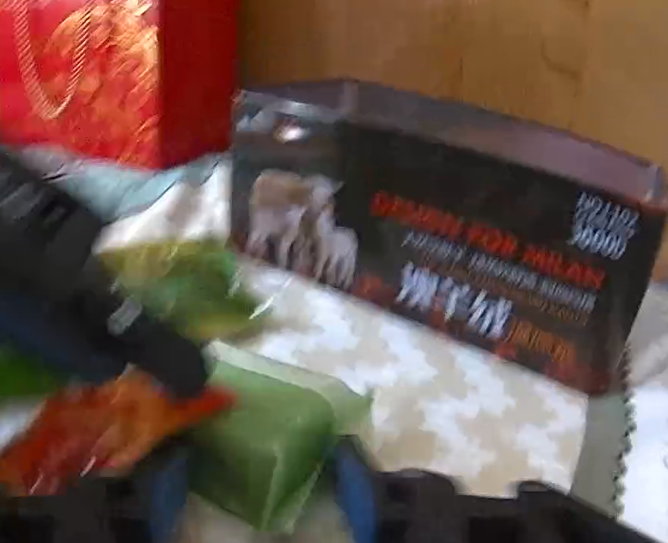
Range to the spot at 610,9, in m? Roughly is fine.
Its depth is about 0.29 meters.
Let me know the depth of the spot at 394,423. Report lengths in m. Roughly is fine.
Close to 0.18 meters.
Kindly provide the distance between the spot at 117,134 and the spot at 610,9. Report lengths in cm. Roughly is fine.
Just about 34 centimeters.
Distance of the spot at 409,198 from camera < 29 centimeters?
yep
